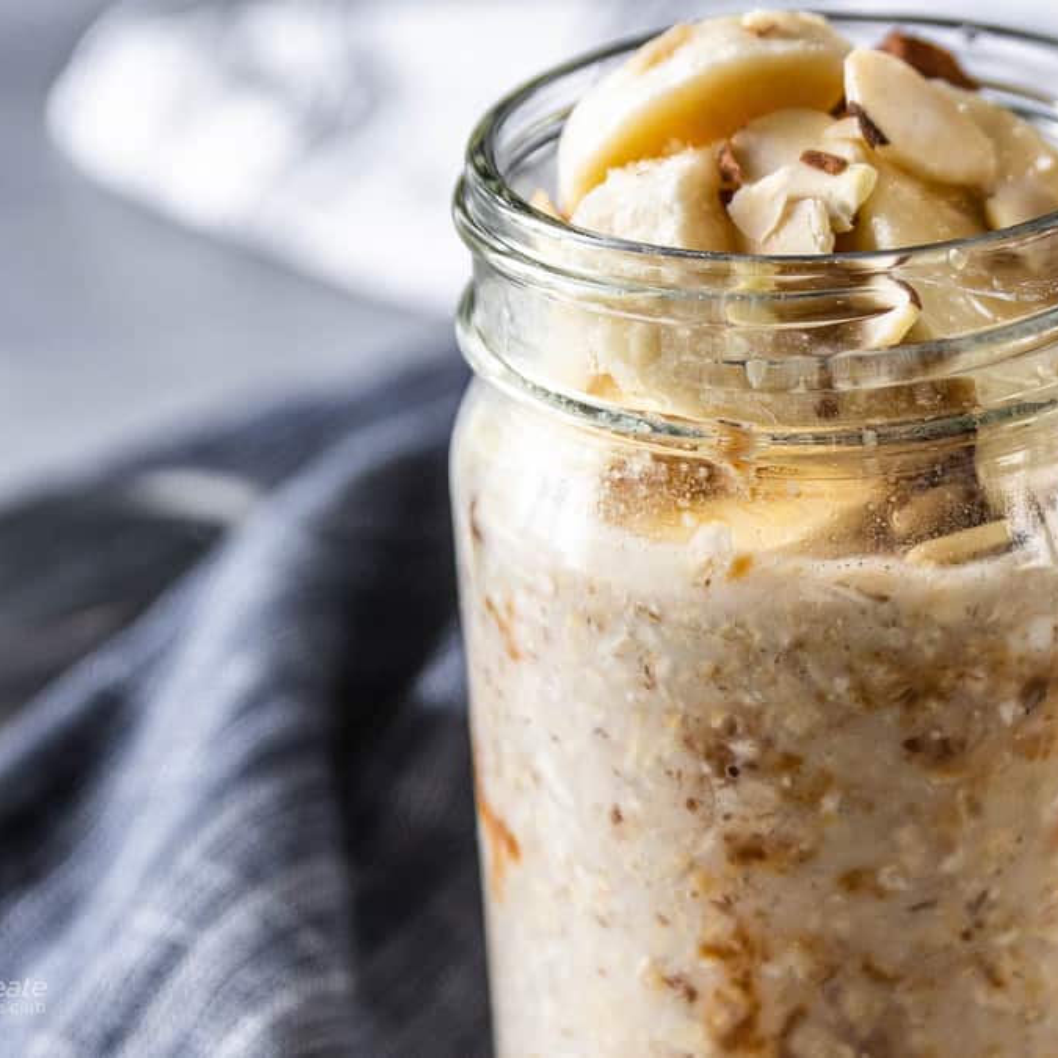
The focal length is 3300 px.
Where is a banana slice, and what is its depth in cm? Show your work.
Position in the image: (698, 91)
Edge pixels: (558, 151), (837, 35)
Size in pixels = √((837 - 558)² + (151 - 35)²) = 302 px
Actual size ≈ 3.3 cm
Depth = focal length × actual size / size in pixels = 3300 × 3.3 / 302 = 36.1 cm
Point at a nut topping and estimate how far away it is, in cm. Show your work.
Position in the image: (916, 121)
Edge pixels: (844, 58), (988, 184)
Size in pixels = √((988 - 844)² + (184 - 58)²) = 191 px
Actual size ≈ 2.0 cm
Depth = focal length × actual size / size in pixels = 3300 × 2.0 / 191 = 34.6 cm
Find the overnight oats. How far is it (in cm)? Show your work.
Position in the image: (837, 554)
Edge pixels: (800, 19), (875, 1050)
Size in pixels = √((875 - 800)² + (1050 - 19)²) = 1034 px
Actual size ≈ 11.3 cm
Depth = focal length × actual size / size in pixels = 3300 × 11.3 / 1034 = 36.1 cm
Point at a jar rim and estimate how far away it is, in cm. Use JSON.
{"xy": [1036, 226], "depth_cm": 34.5}
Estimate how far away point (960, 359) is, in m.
0.34
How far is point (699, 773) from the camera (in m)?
0.36
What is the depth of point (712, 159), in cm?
35.7
